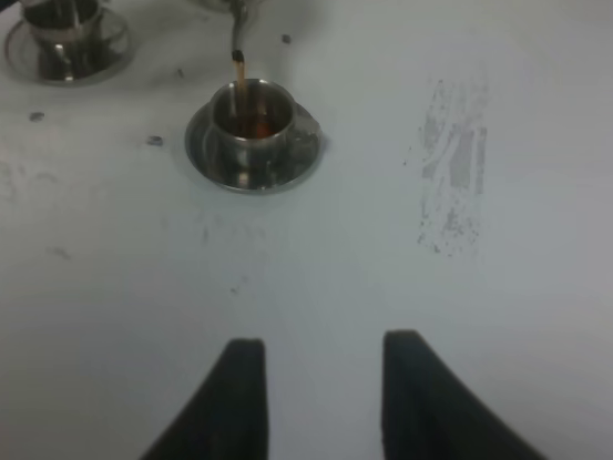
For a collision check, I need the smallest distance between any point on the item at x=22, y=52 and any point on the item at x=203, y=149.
8.4 cm
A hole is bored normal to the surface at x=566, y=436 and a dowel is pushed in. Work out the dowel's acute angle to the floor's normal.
0°
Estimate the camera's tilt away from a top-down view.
36°
